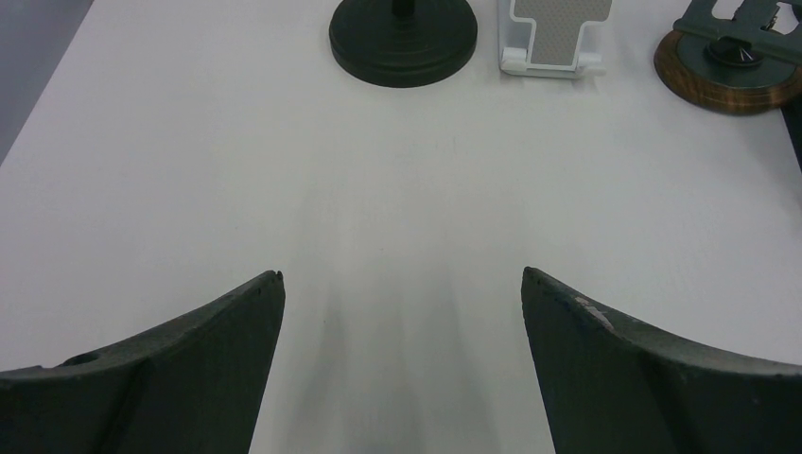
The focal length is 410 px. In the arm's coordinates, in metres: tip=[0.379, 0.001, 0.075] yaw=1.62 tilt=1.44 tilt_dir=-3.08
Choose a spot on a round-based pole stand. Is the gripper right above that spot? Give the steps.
Round-based pole stand: at (402, 40)
Where the gripper would land: (408, 333)
Gap right in the image ~ -0.003 m
Gap up in the image ~ 0.207 m
Image right, in the arm's axes = (cos(yaw), sin(yaw)) = (cos(1.62), sin(1.62)) = (-0.049, 0.999)
Image up, in the arm's axes = (-sin(yaw), cos(yaw)) = (-0.999, -0.049)
Move = gap right * image right + gap up * image up = -0.003 * (-0.049, 0.999) + 0.207 * (-0.999, -0.049) = (-0.207, -0.013) m
New position = tip + move = (0.379, 0.001) + (-0.207, -0.013) = (0.172, -0.012) m
Distance to move = sqrt((-0.207)**2 + (-0.013)**2) = 0.207 m
Lined up (within 0.02 m)? 0.207 >= 0.02, so no
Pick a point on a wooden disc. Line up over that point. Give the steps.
Wooden disc: at (727, 99)
Where the gripper would land: (408, 333)
Gap right in the image ~ 0.210 m
Gap up in the image ~ 0.148 m
Image right, in the arm's axes = (cos(yaw), sin(yaw)) = (cos(1.62), sin(1.62)) = (-0.049, 0.999)
Image up, in the arm's axes = (-sin(yaw), cos(yaw)) = (-0.999, -0.049)
Move = gap right * image right + gap up * image up = 0.210 * (-0.049, 0.999) + 0.148 * (-0.999, -0.049) = (-0.158, 0.203) m
New position = tip + move = (0.379, 0.001) + (-0.158, 0.203) = (0.221, 0.204) m
Distance to move = sqrt((-0.158)**2 + 0.203**2) = 0.257 m
Lined up before moving (within 0.02 m)? 0.257 >= 0.02, so no
